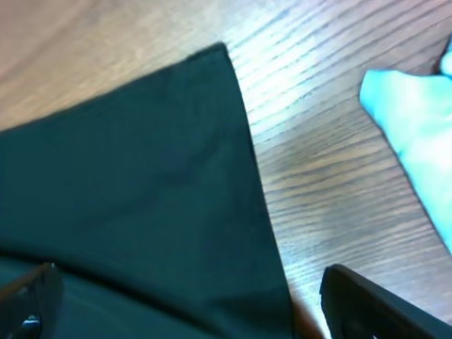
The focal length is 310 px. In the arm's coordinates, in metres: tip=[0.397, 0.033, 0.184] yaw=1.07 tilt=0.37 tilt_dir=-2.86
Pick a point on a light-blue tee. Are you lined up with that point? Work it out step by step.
Light-blue tee: pixel (438, 122)
Spot straight below the gripper: (249, 173)
Gap right in the picture ~ 0.132 m
Gap up in the picture ~ 0.047 m
Picture right, in the arm's axes = (cos(yaw), sin(yaw)) = (cos(1.07), sin(1.07)) = (0.480, 0.877)
Picture up, in the arm's axes = (-sin(yaw), cos(yaw)) = (-0.877, 0.480)
Move = gap right * picture right + gap up * picture up = 0.132 * (0.480, 0.877) + 0.047 * (-0.877, 0.480) = (0.022, 0.138) m
Target = tip + move = (0.397, 0.033) + (0.022, 0.138) = (0.419, 0.171) m
Length of the move = sqrt(0.022**2 + 0.138**2) = 0.140 m
Lined up (within 0.02 m)? 0.140 >= 0.02, so no
